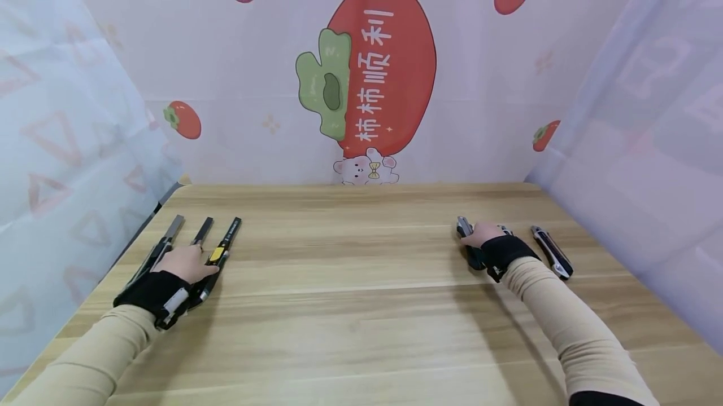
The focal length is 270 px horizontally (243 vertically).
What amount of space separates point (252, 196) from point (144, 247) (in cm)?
24.0

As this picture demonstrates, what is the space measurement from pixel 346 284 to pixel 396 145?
1.293ft

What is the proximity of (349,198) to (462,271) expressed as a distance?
1.082 feet

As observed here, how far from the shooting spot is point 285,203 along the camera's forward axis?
664 millimetres

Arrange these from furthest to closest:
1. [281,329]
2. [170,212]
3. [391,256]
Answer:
[170,212] > [391,256] > [281,329]

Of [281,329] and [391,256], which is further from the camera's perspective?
[391,256]

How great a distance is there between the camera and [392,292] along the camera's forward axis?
0.469 m

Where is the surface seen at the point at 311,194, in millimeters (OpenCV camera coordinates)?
(-150, -23, 701)

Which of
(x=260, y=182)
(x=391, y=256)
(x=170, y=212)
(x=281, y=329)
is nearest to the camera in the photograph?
(x=281, y=329)

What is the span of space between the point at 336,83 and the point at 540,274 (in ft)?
1.693

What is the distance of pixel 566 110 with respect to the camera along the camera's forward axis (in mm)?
633

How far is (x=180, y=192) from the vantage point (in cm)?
66.0

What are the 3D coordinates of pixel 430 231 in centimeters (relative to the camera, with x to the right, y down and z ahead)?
(14.2, 7.3, 60.3)

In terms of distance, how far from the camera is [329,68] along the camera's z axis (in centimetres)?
52.3

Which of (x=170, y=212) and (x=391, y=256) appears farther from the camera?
(x=170, y=212)

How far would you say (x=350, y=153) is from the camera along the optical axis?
26.73 inches

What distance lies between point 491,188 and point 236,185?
687 mm

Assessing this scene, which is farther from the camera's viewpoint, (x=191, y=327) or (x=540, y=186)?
(x=540, y=186)

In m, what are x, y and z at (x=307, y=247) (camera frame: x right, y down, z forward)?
(-0.127, 0.105, 0.556)

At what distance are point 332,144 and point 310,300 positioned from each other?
39.1cm

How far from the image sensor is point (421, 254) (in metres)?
0.550

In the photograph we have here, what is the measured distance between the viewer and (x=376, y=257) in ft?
1.777

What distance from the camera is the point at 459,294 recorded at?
18.73 inches
